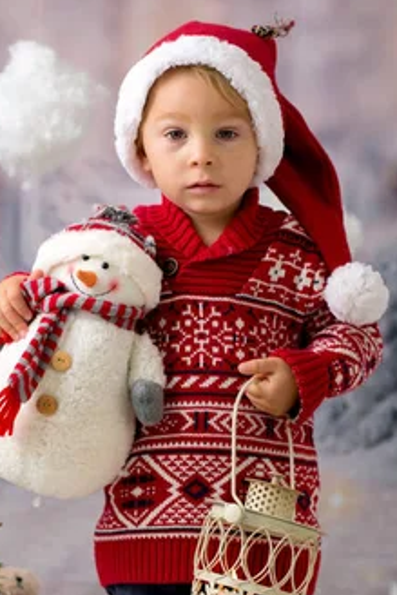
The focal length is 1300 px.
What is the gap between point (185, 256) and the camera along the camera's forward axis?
56.0 inches

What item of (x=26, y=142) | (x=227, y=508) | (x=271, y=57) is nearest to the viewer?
(x=227, y=508)

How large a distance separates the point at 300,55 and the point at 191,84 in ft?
3.21

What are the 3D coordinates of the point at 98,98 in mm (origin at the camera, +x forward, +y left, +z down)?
(2273, 173, -344)

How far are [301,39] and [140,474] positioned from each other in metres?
1.17

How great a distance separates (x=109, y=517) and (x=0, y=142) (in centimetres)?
100

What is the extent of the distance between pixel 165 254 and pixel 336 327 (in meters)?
0.20

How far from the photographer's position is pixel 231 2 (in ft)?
7.53

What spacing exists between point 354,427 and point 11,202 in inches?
29.0

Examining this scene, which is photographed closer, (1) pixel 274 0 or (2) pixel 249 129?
(2) pixel 249 129

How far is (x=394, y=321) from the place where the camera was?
7.78 ft

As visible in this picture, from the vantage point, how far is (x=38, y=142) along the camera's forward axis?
223 cm

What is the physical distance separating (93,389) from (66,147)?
100 centimetres

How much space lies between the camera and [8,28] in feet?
7.44

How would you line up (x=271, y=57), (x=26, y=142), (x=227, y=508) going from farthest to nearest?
(x=26, y=142), (x=271, y=57), (x=227, y=508)

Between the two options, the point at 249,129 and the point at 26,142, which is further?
the point at 26,142

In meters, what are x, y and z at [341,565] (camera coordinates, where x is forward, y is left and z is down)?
(2.35, -0.26, 0.49)

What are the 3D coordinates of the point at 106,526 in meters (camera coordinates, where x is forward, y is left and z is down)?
(1.40, 0.10, 0.25)

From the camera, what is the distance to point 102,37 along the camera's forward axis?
229 centimetres

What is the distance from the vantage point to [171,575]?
1.34 m

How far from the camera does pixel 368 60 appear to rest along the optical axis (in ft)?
7.64

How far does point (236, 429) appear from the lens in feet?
4.44

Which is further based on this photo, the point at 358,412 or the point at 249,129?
the point at 358,412
